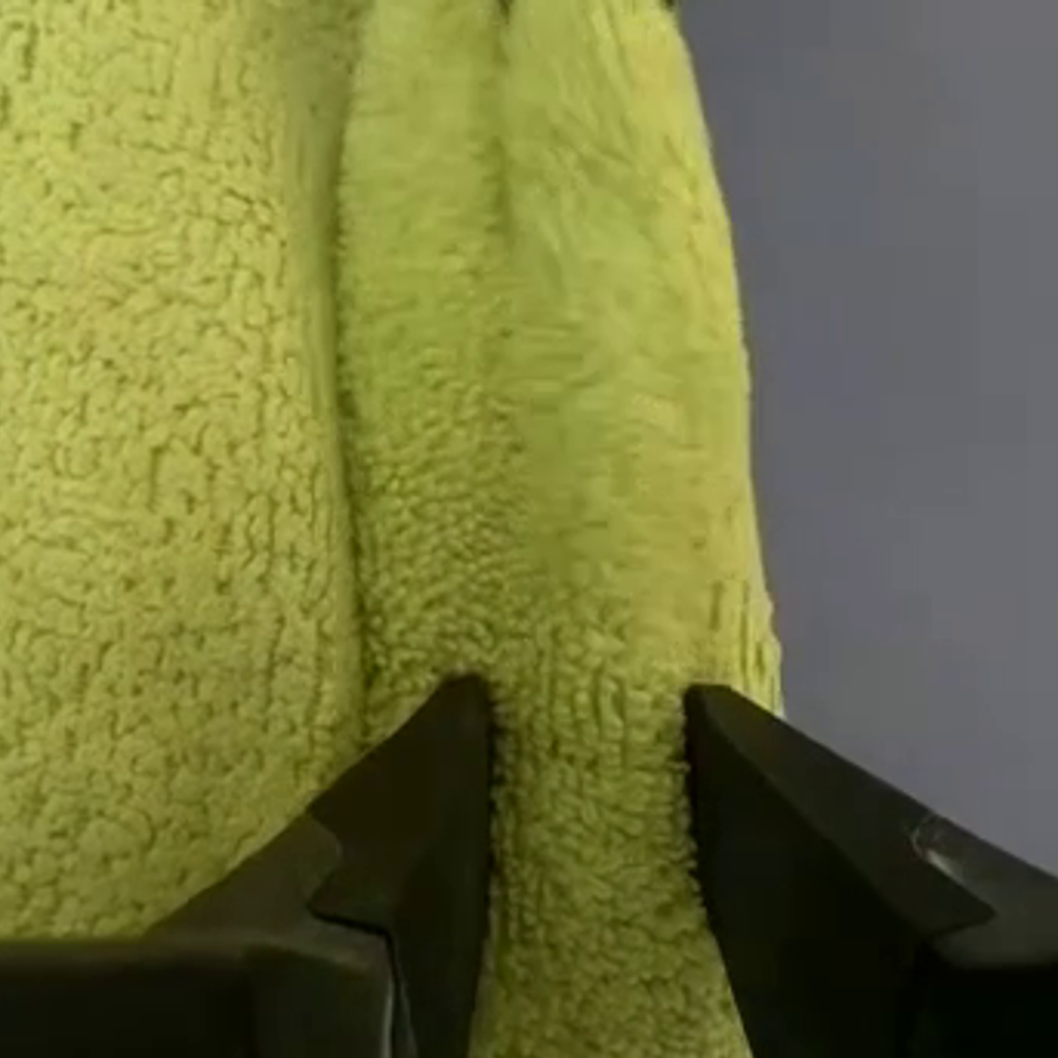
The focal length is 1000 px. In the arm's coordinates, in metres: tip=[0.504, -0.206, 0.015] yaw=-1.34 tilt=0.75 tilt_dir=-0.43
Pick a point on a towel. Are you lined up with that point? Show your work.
Towel: at (578, 618)
Going straight down, the gripper lands at: (585, 738)
Offset right in the image ≈ -0.008 m
Offset up in the image ≈ 0.011 m
Image right, in the arm's axes = (cos(yaw), sin(yaw)) = (cos(-1.34), sin(-1.34)) = (0.229, -0.973)
Image up, in the arm's axes = (-sin(yaw), cos(yaw)) = (0.973, 0.229)
Move = offset right × image right + offset up × image up = -0.008 × (0.229, -0.973) + 0.011 × (0.973, 0.229) = (0.009, 0.010) m
Target = tip + move = (0.504, -0.206) + (0.009, 0.010) = (0.513, -0.196) m
Distance to move = √(0.009² + 0.010²) = 0.013 m
Lined up (within 0.02 m)? 0.013 < 0.02, so yes
